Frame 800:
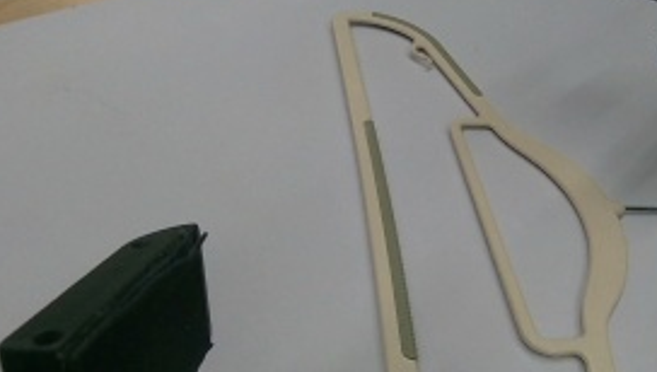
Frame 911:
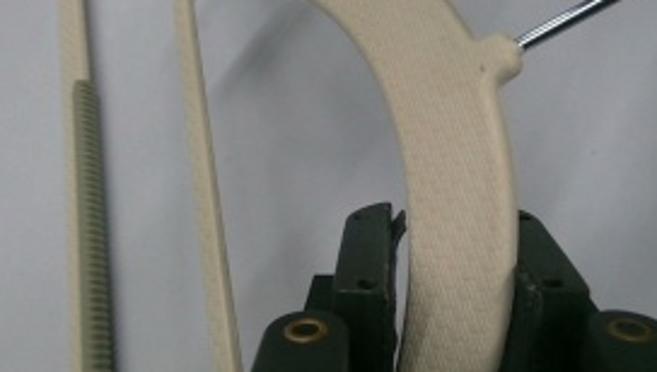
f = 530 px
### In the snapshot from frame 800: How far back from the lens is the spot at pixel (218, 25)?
~38cm

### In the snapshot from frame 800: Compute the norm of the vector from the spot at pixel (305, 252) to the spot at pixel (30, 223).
~12cm

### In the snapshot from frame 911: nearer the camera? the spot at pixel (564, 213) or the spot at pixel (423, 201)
the spot at pixel (423, 201)

